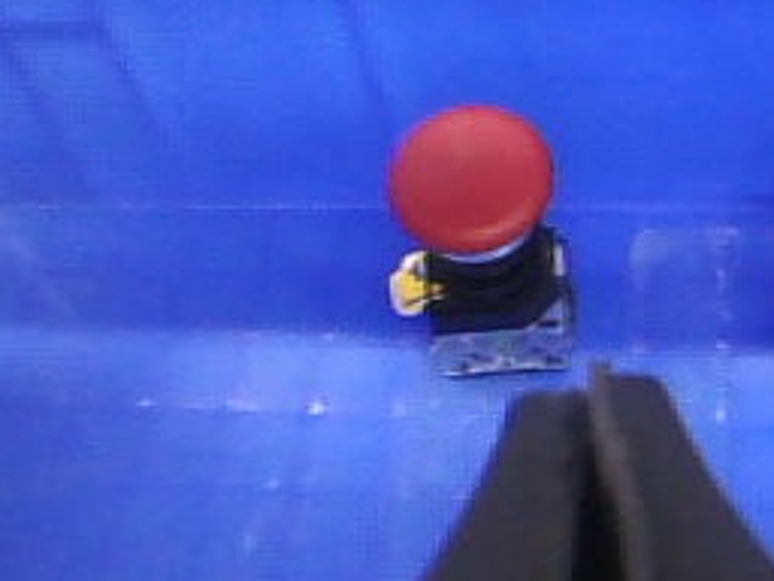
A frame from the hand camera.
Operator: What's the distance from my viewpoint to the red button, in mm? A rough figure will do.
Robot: 328 mm
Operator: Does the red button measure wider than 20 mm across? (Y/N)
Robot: Y
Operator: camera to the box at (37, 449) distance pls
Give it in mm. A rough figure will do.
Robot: 377 mm
